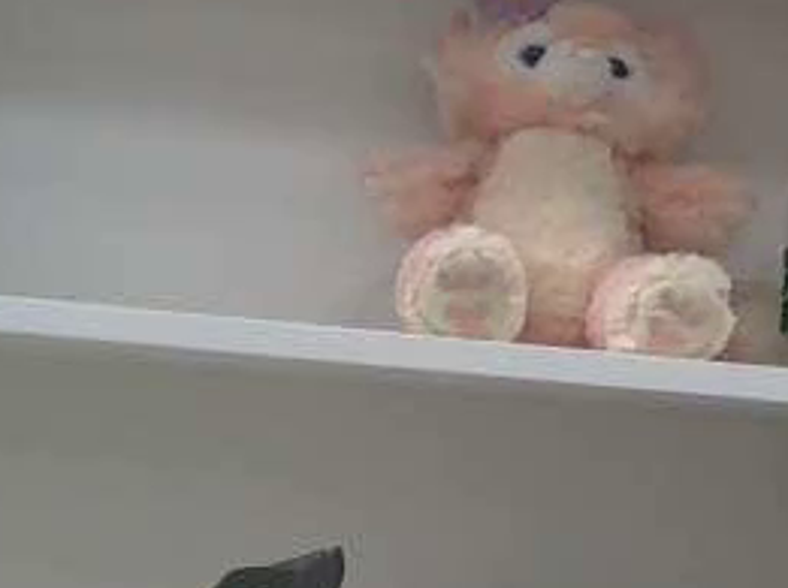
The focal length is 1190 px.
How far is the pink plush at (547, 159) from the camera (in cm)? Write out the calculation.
Real size ≈ 19.5 cm
Opposite edges: (429, 149), (732, 177)
Apparent size = √((732 - 429)² + (177 - 149)²) = 304 px
Depth = focal length · real size / apparent size = 1190 · 19.5 / 304 = 76.3 cm
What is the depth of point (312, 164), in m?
0.85
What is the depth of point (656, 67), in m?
0.79
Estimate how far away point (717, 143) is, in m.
0.88
